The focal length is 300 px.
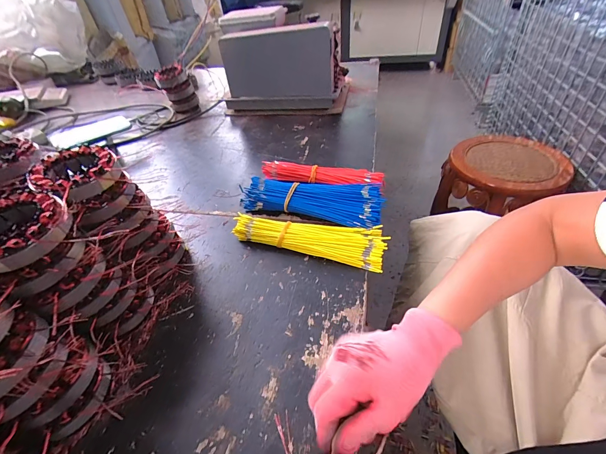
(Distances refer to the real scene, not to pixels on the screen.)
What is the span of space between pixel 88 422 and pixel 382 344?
32.5 centimetres

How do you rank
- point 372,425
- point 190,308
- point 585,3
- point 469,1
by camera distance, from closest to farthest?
point 372,425 → point 190,308 → point 585,3 → point 469,1

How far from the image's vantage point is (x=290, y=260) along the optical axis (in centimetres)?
45.6

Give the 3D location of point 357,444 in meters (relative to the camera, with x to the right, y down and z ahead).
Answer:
(0.044, 0.173, 0.238)

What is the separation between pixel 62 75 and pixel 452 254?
1.605 metres

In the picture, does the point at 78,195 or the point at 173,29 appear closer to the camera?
the point at 78,195

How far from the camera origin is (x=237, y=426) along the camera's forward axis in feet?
1.002

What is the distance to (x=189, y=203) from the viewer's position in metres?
0.587

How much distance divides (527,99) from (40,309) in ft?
4.846

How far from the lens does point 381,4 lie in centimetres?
220.2

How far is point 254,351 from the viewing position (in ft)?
1.189

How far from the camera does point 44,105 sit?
1045mm

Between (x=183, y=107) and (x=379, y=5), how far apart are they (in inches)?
80.06

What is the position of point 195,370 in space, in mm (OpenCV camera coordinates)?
(-127, 170, 354)

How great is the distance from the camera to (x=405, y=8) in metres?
2.139

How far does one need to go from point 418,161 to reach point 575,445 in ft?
4.977

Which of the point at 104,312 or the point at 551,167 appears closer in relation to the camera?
the point at 104,312

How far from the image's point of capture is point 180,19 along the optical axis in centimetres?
216.3

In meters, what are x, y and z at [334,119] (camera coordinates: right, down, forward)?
(0.084, -0.286, 0.798)

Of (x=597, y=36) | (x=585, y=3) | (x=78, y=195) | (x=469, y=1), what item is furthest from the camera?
(x=469, y=1)

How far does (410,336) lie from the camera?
0.273 m

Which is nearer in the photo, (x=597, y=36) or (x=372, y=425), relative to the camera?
(x=372, y=425)

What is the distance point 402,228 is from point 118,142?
1.056 metres
